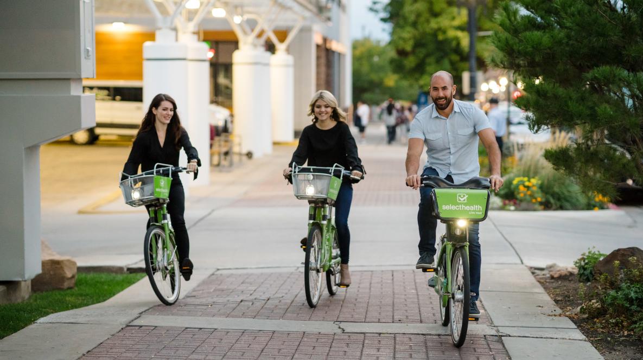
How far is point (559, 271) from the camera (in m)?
16.72
